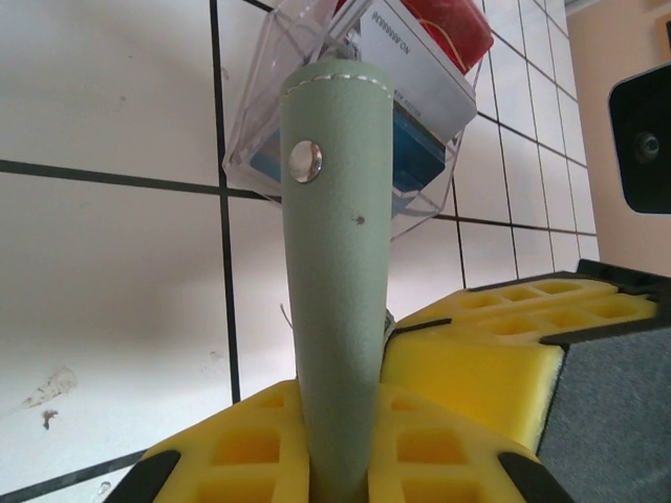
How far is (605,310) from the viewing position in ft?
0.331

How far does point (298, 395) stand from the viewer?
8.3cm

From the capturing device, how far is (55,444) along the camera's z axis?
0.129m

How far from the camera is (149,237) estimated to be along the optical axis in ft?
0.516

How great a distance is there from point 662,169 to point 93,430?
0.636ft

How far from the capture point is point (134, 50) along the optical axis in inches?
6.37

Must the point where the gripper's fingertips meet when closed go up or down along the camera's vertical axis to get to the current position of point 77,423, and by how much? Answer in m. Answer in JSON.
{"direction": "down", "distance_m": 0.021}

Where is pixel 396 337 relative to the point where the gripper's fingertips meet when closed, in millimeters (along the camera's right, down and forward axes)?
(14, -14, 7)

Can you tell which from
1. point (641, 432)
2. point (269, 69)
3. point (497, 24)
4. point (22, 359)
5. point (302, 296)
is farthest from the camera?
point (497, 24)

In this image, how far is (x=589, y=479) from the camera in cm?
8.3

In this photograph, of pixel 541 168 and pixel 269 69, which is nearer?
pixel 269 69

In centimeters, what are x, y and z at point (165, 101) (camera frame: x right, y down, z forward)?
(-6.9, -6.2, 16.8)

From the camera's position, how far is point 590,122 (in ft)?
2.124

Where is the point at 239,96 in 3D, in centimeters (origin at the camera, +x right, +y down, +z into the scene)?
(-4.4, -7.4, 19.4)

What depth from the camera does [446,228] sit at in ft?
1.008

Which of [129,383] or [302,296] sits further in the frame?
[129,383]

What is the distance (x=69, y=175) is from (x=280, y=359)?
113 mm

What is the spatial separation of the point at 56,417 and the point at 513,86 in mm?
474

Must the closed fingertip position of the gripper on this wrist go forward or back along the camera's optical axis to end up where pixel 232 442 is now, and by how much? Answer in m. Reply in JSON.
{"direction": "back", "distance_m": 0.023}

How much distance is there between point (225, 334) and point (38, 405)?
0.067 m

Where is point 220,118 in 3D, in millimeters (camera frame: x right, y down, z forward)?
(-51, -61, 185)

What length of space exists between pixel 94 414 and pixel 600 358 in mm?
148

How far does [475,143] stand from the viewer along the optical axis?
1.178ft

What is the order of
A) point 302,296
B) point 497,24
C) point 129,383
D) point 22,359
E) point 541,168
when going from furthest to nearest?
1. point 541,168
2. point 497,24
3. point 129,383
4. point 22,359
5. point 302,296

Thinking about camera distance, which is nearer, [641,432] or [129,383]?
[641,432]

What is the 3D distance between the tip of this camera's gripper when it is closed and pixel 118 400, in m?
0.093
